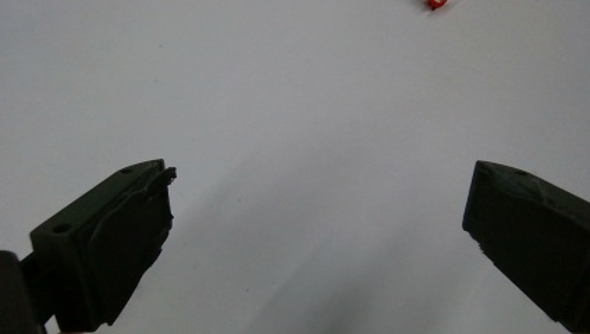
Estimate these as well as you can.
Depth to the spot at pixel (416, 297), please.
13.7 cm.
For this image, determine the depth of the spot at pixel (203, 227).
16.1 cm.
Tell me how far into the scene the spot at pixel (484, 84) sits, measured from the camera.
19.9 cm.
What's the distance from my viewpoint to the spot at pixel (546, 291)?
6.8 cm.
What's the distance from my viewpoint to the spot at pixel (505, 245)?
7.8 cm.
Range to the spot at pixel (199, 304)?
14.2 cm.
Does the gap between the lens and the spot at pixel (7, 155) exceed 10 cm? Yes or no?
Yes.
